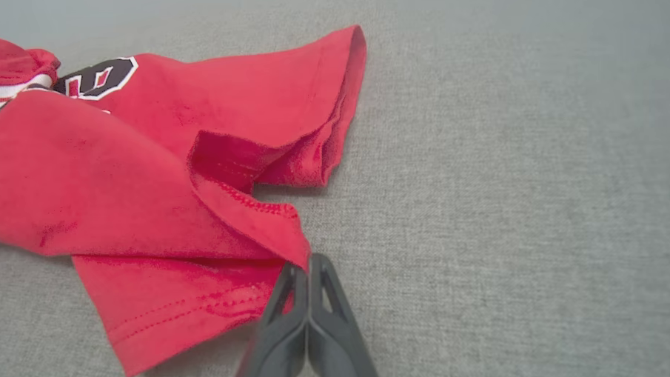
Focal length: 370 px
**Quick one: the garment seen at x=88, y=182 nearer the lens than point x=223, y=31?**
Yes.

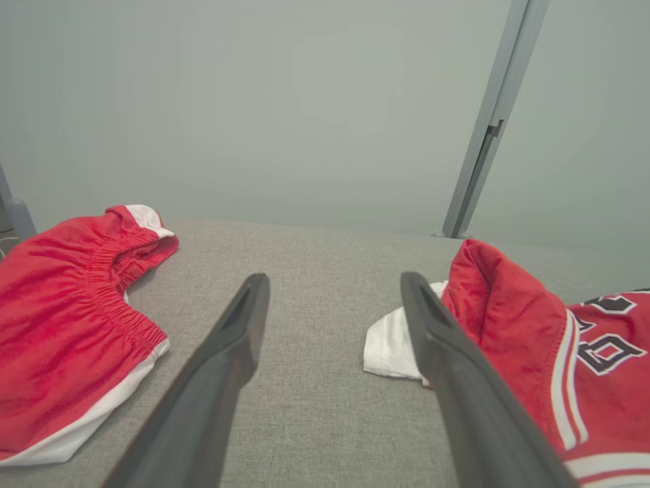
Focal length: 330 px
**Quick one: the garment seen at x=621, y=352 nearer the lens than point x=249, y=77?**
Yes.

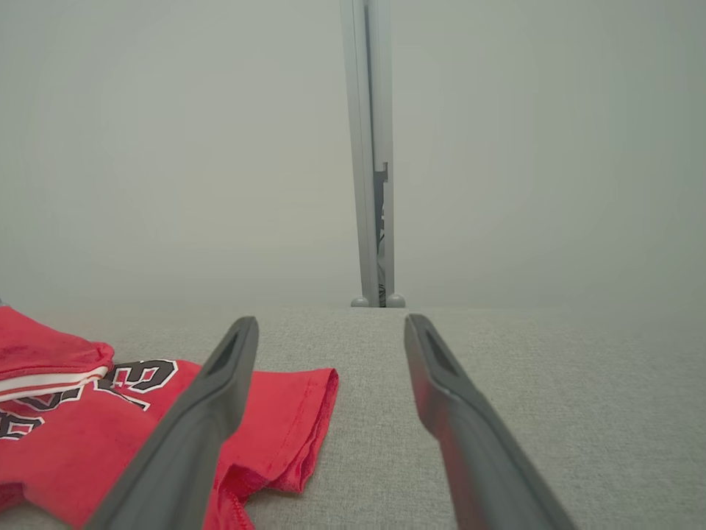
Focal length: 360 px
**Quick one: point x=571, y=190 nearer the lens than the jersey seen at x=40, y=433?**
No.

